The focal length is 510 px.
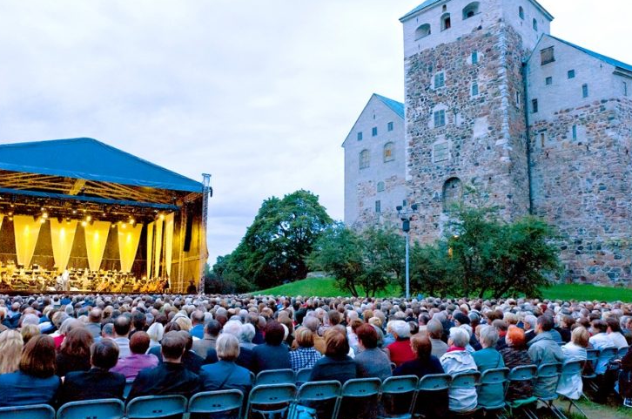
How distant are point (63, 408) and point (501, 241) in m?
20.2

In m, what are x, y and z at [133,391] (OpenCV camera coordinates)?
(-1.49, 1.49, 4.20)

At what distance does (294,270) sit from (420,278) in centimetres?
2355

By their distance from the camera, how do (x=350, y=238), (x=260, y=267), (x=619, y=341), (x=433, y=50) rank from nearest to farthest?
(x=619, y=341), (x=350, y=238), (x=433, y=50), (x=260, y=267)

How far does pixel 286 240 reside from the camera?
46583mm

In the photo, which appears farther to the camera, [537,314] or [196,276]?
[196,276]

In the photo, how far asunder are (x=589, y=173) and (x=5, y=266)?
31342 mm

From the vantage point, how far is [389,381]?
4.87m

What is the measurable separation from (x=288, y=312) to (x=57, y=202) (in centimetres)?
2178

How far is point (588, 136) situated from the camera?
26698mm

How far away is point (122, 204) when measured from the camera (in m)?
25.5

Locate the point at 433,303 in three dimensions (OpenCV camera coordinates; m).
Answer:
(2.80, 2.23, 12.07)

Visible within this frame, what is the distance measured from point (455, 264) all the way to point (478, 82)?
12128mm

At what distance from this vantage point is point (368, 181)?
38556 millimetres

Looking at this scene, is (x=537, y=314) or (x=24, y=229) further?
(x=24, y=229)

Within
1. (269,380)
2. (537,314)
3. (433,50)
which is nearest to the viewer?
(269,380)

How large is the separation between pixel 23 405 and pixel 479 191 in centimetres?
2668

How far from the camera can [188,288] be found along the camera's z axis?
88.8 feet

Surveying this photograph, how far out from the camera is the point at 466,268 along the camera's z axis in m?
22.1

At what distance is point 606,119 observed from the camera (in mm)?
26054

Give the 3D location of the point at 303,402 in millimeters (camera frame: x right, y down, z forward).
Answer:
(-120, 1856, 4923)

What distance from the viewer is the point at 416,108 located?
32459mm

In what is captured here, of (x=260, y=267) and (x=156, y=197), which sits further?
(x=260, y=267)
